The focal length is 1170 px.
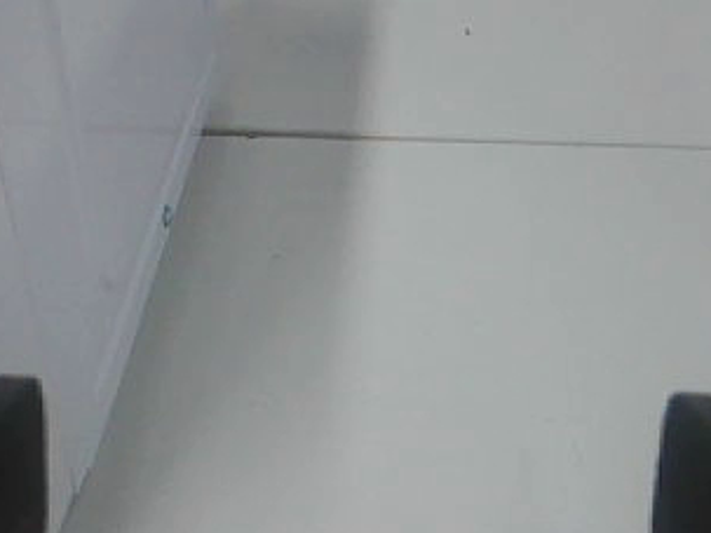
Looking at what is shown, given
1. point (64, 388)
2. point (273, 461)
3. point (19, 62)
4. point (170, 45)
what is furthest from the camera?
point (170, 45)

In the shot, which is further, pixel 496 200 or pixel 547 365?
pixel 496 200

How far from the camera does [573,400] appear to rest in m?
0.420

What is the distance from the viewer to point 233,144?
21.17 inches

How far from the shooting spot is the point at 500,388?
42.5 centimetres

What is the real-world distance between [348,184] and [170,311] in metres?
0.104

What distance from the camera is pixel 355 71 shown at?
581 millimetres

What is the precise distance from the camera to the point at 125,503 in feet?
1.284

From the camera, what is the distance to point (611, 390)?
42.3 cm

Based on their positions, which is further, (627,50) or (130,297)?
(627,50)

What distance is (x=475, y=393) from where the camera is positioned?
1.389 ft

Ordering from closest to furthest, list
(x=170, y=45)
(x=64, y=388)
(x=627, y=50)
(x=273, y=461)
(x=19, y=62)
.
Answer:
(x=19, y=62) < (x=64, y=388) < (x=273, y=461) < (x=170, y=45) < (x=627, y=50)

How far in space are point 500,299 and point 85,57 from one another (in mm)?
189

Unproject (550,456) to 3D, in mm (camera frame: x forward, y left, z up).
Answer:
(401, -65, -63)

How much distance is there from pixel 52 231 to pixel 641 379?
216 mm

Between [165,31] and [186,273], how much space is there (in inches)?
3.82

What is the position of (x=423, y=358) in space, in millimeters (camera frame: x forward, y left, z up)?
(436, -25, -33)

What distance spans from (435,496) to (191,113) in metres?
0.214

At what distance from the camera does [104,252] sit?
0.391 meters

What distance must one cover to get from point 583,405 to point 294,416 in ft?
0.333

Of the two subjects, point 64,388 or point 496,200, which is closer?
point 64,388

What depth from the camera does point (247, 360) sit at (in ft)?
1.433

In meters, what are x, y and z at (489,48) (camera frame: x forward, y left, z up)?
(0.596, -0.069, 0.112)
